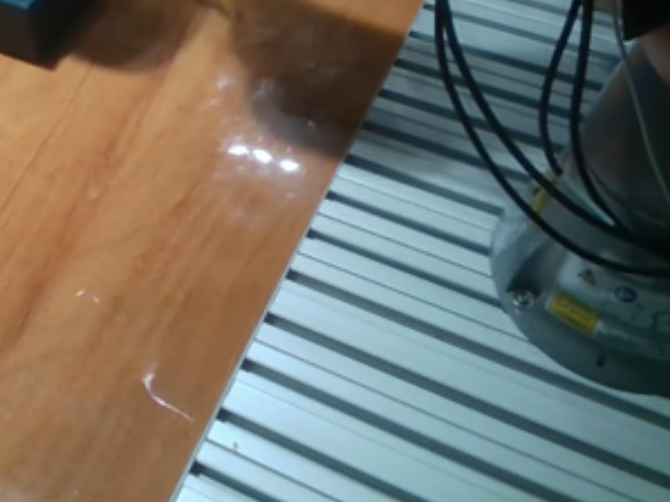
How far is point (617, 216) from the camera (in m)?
0.683
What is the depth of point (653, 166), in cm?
66.5
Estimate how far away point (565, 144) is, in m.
0.720
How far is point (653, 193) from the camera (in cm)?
66.3
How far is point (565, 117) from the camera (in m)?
0.730
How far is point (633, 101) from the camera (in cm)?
68.2
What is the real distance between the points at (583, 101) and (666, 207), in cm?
9.2
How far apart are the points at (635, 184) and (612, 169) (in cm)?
1.7
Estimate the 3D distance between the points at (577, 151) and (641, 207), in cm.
5.8
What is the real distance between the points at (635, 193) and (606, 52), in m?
0.106
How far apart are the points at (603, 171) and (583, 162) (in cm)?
1.7
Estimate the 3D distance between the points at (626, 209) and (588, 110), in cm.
7.3
